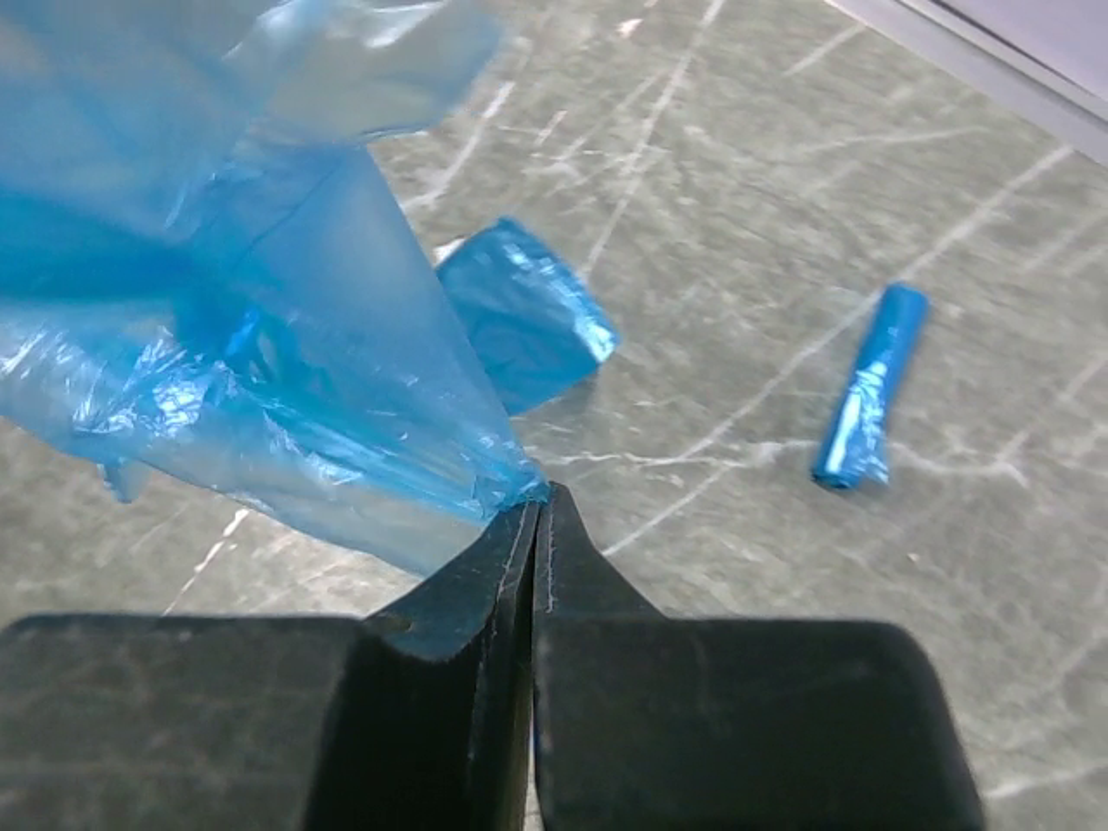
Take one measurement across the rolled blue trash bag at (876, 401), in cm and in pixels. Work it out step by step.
Actual span: about 12.3 cm
Endpoints: (844, 489), (917, 289)
Span in pixels = sqrt((917 - 844)^2 + (489 - 289)^2) = 213 px
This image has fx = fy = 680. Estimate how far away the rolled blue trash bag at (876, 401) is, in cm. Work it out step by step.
Depth = focal length * actual span / span in pixels = 680 * 12.3 / 213 = 39.3 cm
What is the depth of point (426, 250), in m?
0.436
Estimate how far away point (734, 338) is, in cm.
41.5
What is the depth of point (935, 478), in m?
0.396
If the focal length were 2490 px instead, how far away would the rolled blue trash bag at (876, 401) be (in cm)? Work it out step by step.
Depth = focal length * actual span / span in pixels = 2490 * 12.3 / 213 = 143.8 cm
